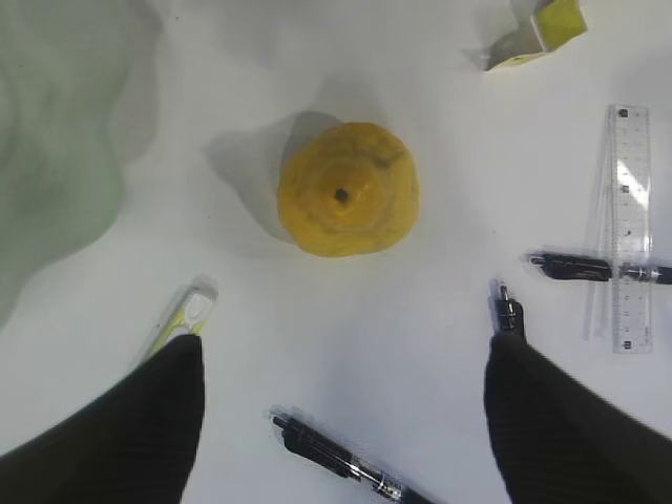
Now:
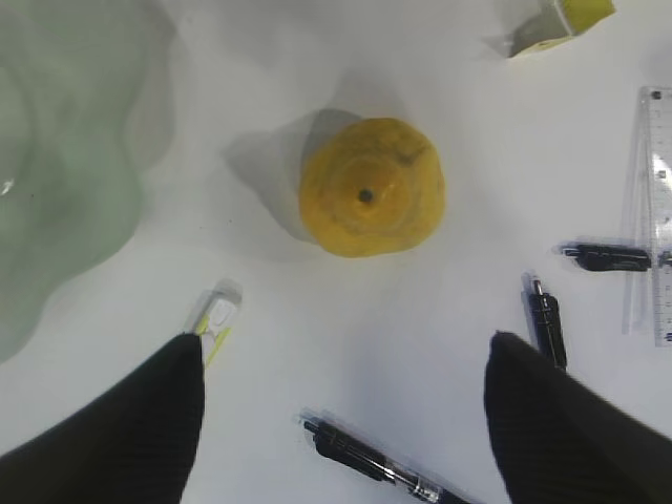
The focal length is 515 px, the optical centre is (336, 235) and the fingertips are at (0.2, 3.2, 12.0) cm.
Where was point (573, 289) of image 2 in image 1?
[538, 296]
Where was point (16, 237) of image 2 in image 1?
out of view
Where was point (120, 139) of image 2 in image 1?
[103, 132]
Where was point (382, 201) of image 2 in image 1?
[357, 202]
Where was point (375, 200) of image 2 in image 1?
[351, 199]
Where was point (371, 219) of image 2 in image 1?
[346, 219]
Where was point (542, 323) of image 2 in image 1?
[507, 328]
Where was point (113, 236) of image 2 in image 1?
[92, 227]
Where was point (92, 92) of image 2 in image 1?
[79, 86]
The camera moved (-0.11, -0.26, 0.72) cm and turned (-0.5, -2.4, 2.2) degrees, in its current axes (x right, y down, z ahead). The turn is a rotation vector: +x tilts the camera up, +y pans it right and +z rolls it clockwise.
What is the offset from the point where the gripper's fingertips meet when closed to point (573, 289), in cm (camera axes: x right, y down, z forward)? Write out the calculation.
Same point in image 1: (538, 296)
Lens distortion: small
With the camera's turn undone = (538, 296) rotated by (0.5, 2.4, -2.2) degrees = (565, 284)
Shift in x = 565 - 573 = -8 px, too small to triangulate
Depth ≈ 31.8 cm
Right of the camera = (x - centre x) · depth / focal length = (573 - 336) · 31.8 / 515 = 14.6 cm
Down from the camera = (y - centre y) · depth / focal length = (289 - 235) · 31.8 / 515 = 3.3 cm
From the fingertips = (right, down, depth) - fingertips = (14.6, 3.3, 31.8) - (0.2, 3.2, 12.0) = (14.4, 0.1, 19.8) cm
If I closed now, would that point be between the fingertips? no
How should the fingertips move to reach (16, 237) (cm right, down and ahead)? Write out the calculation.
Same point in image 1: out of view, so can't triangulate
Depth ≈ 25.2 cm
Right of the camera ≈ -15.5 cm
Down from the camera ≈ 0.1 cm
From the fingertips = (right, down, depth) - fingertips = (-15.5, 0.1, 25.2) - (0.2, 3.2, 12.0) = (-15.7, -3.1, 13.2) cm
If I closed now, would that point be between the fingertips? no
